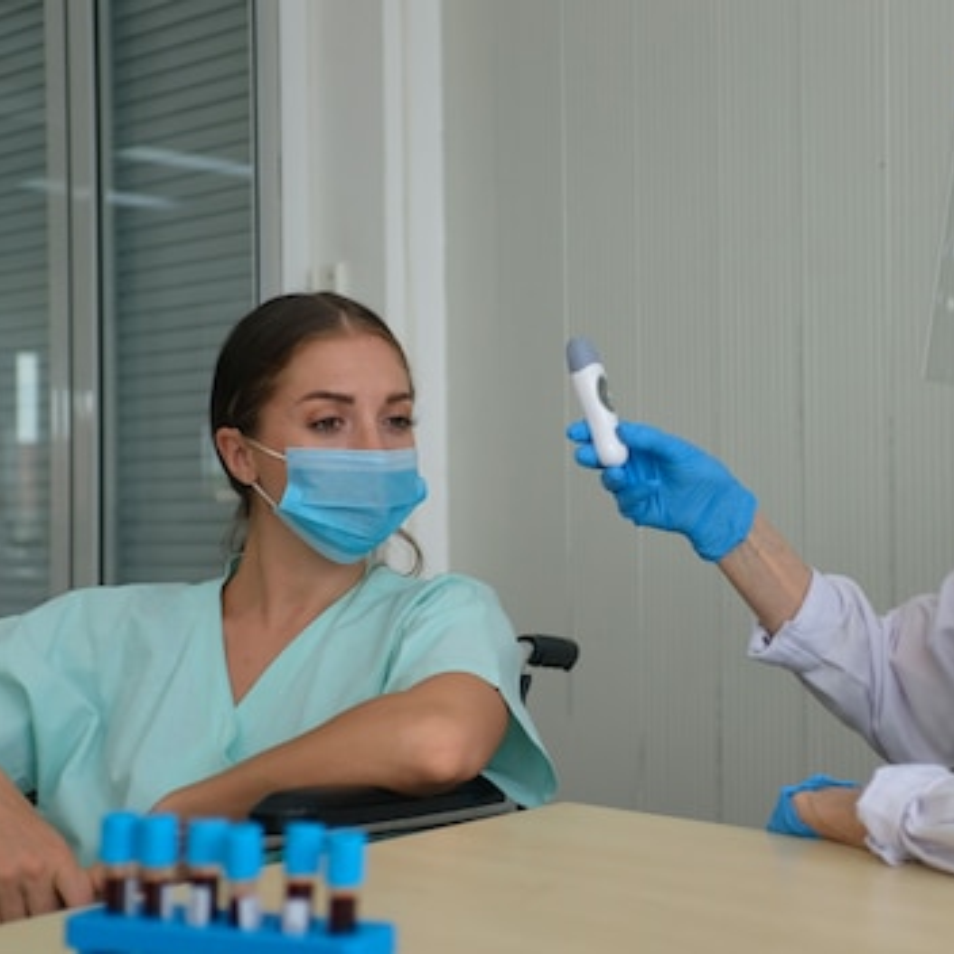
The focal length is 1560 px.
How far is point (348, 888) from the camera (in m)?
0.568
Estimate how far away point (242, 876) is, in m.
0.574
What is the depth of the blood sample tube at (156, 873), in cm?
59.6
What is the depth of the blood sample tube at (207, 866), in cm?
58.2
